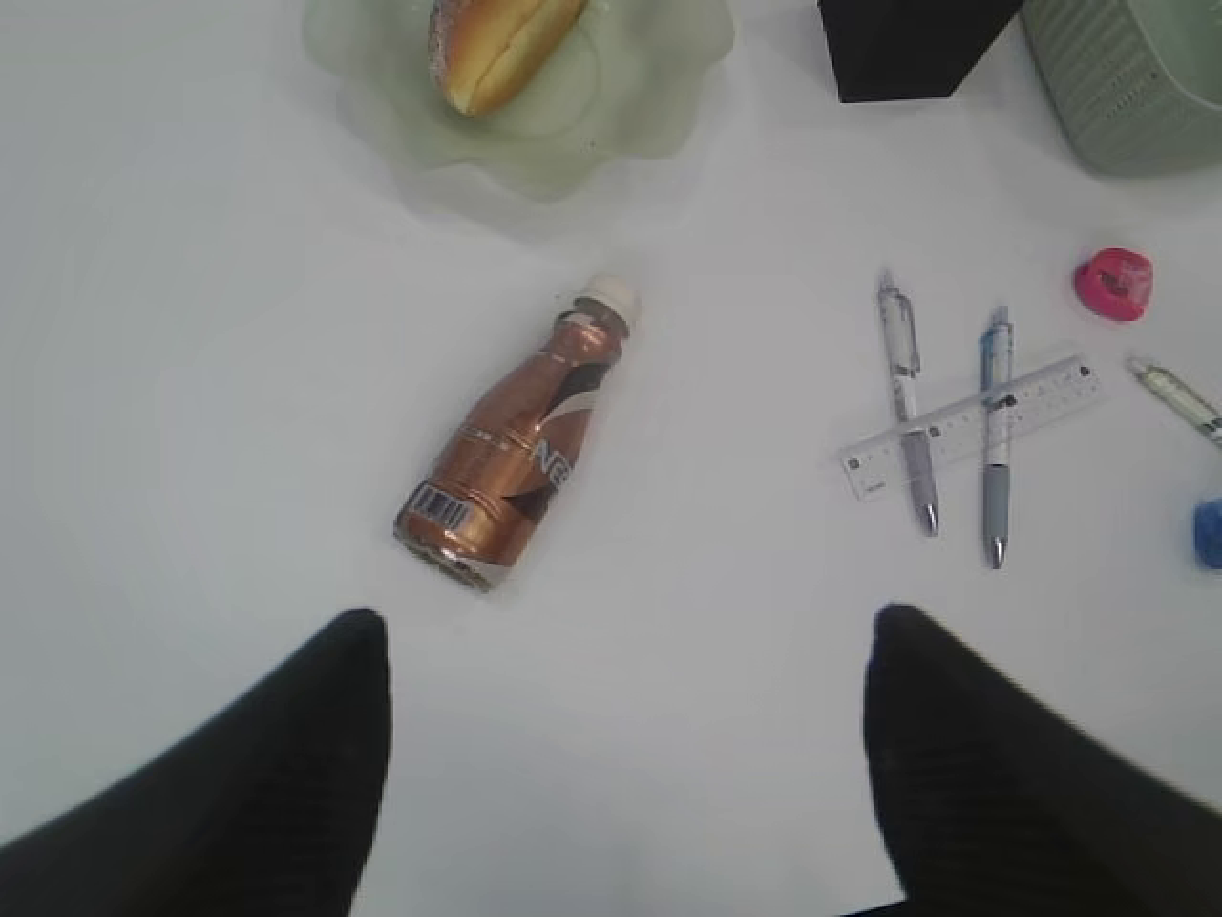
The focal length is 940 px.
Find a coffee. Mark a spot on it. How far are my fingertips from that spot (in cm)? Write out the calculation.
Where the fingertips would meet: pixel (630, 675), depth ≈ 12.0 cm
Coffee: pixel (518, 446), depth ≈ 42.2 cm
Forward = object depth − fingertip depth = 42.2 − 12.0 = 30.2 cm
Right of the fingertips ≈ -4.5 cm
Down from the fingertips ≈ -2.4 cm
Distance = √(forward² + right² + down²) = √(30.2² + (-4.5)² + (-2.4)²) = 30.6 cm
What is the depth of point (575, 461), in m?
0.449
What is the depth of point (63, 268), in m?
0.474
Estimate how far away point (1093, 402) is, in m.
0.529
